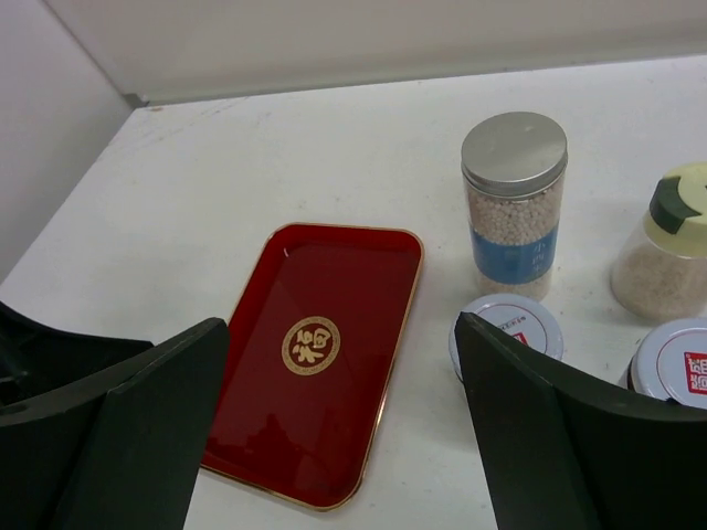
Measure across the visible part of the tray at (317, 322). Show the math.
Actual size: about 23.9 cm
Edges: (271, 492), (343, 227)
Apparent size = sqrt((343 - 271)^2 + (492 - 227)^2) = 275 px
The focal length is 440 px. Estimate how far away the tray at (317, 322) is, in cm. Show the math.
Depth = focal length * actual size / apparent size = 440 * 23.9 / 275 = 38.2 cm
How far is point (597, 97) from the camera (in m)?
0.444
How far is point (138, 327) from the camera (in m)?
0.464
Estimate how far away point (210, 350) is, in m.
0.131
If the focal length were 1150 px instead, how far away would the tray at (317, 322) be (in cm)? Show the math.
Depth = focal length * actual size / apparent size = 1150 * 23.9 / 275 = 99.9 cm
